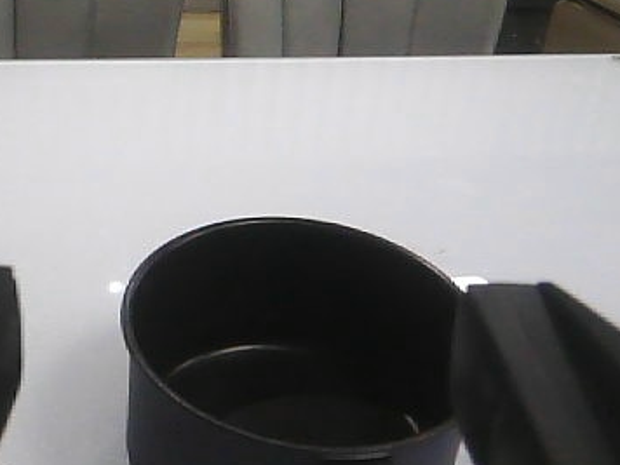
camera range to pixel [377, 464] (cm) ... 34
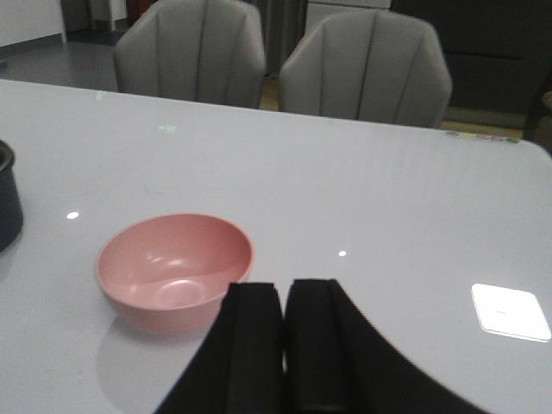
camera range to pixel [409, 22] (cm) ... 121
